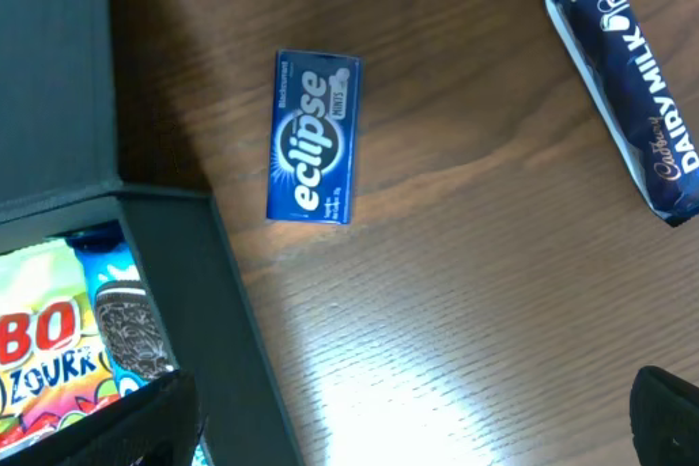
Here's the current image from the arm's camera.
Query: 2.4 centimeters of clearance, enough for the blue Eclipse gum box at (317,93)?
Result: no
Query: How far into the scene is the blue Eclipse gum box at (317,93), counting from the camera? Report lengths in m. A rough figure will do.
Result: approx. 0.20 meters
